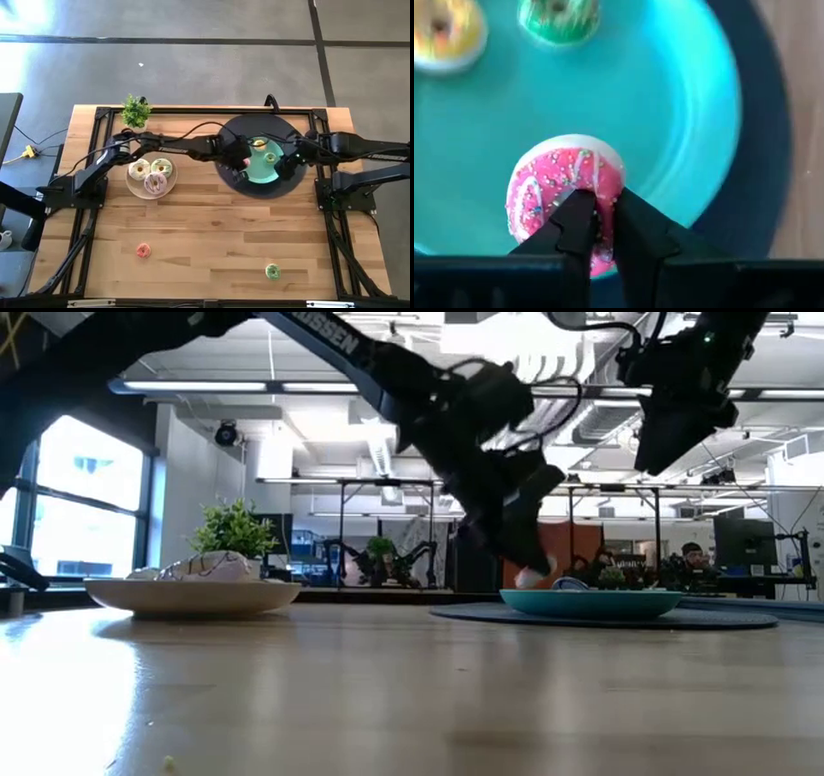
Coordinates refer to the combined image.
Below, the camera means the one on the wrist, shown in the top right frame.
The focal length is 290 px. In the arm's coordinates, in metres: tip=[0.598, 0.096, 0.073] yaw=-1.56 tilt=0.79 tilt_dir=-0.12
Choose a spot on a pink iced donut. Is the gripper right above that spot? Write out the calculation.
Pink iced donut: at (559, 185)
Going straight down, the gripper lands at: (606, 198)
Gap right in the image ≈ -0.019 m
Gap up in the image ≈ -0.001 m
Image right, in the arm's axes = (cos(yaw), sin(yaw)) = (cos(-1.56), sin(-1.56)) = (0.011, -1.000)
Image up, in the arm's axes = (-sin(yaw), cos(yaw)) = (1.000, 0.011)
Move = gap right × image right + gap up × image up = -0.019 × (0.011, -1.000) + (-0.001) × (1.000, 0.011) = (-0.001, 0.019) m
Goal = tip + move = (0.598, 0.096) + (-0.001, 0.019) = (0.597, 0.115) m
Length of the move = √((-0.001)² + 0.019²) = 0.019 m
Lined up (within 0.02 m)? 0.019 < 0.02, so yes
